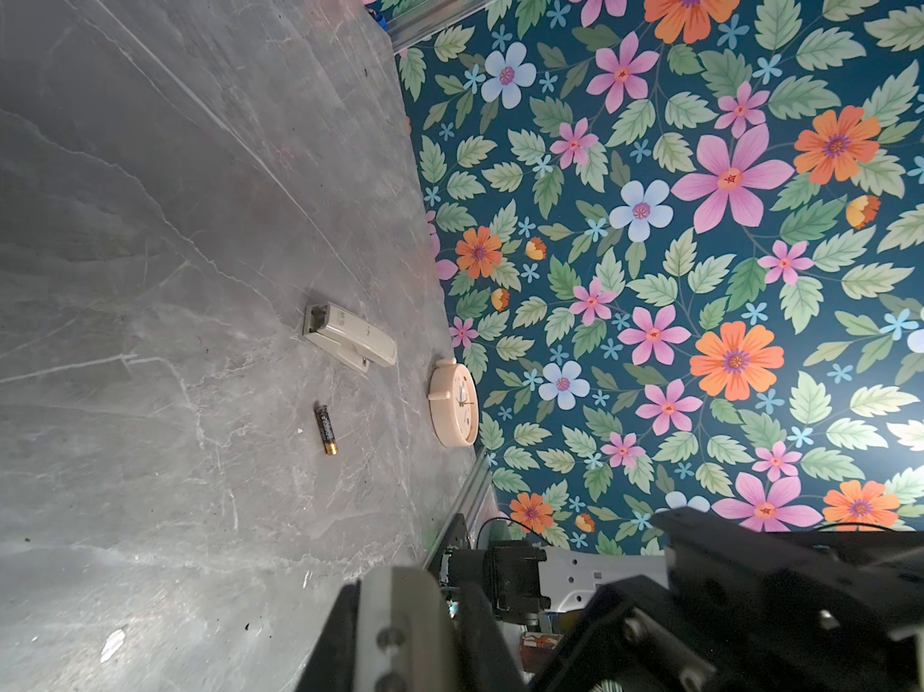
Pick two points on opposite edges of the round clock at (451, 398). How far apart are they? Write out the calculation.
True span: about 12.7 cm
Edges: (446, 359), (459, 446)
Apparent span = sqrt((459 - 446)^2 + (446 - 359)^2) = 88 px
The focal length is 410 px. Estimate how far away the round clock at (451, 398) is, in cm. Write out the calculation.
Depth = focal length * true span / apparent span = 410 * 12.7 / 88 = 59.2 cm
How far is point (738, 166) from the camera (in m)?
0.596
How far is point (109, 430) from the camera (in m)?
0.221
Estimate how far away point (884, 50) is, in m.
0.516
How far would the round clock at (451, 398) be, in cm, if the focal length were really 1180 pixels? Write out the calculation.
Depth = focal length * true span / apparent span = 1180 * 12.7 / 88 = 170.3 cm
